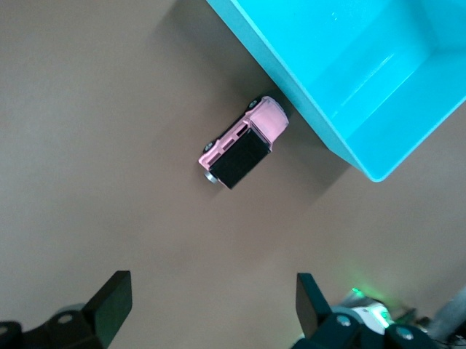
From the camera's view, relative to the turquoise bin at pixel (371, 70), the car at pixel (228, 158) is on the left.
Along the image's vertical axis, the car at pixel (228, 158) is displaced from the turquoise bin at pixel (371, 70) in this direction: down.
